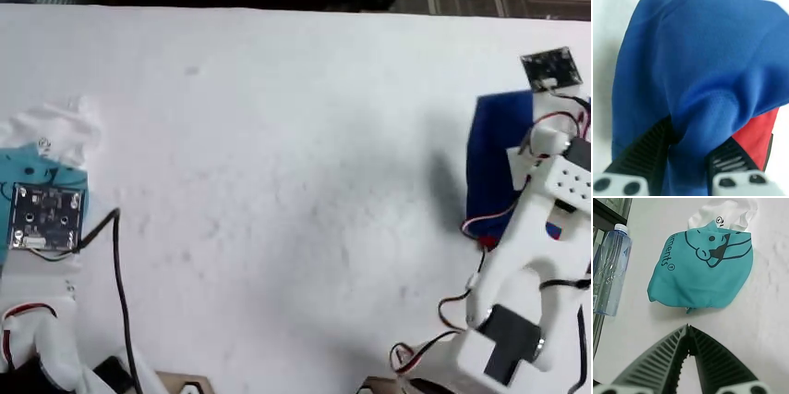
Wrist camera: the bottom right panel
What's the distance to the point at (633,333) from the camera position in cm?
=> approximately 41.5 cm
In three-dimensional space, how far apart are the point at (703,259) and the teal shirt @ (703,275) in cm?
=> approximately 2.6 cm
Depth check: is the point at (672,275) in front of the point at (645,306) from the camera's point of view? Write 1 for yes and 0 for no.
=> 1
